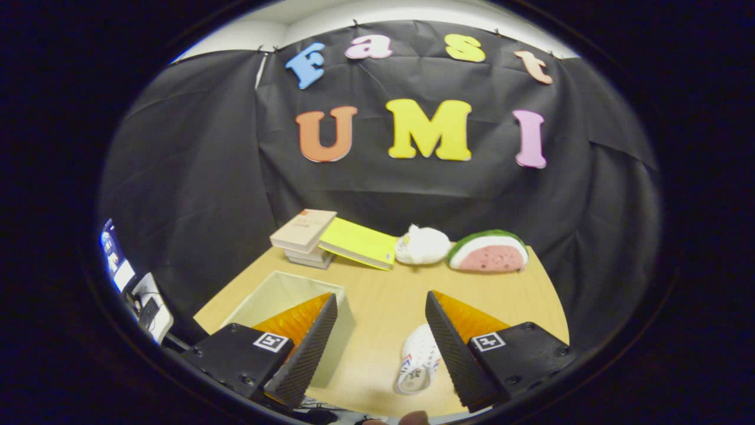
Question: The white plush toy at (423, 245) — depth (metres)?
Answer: 0.612

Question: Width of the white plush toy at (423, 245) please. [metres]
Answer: 0.180

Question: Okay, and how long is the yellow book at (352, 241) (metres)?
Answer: 0.257

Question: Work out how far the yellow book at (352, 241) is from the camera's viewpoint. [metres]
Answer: 0.634

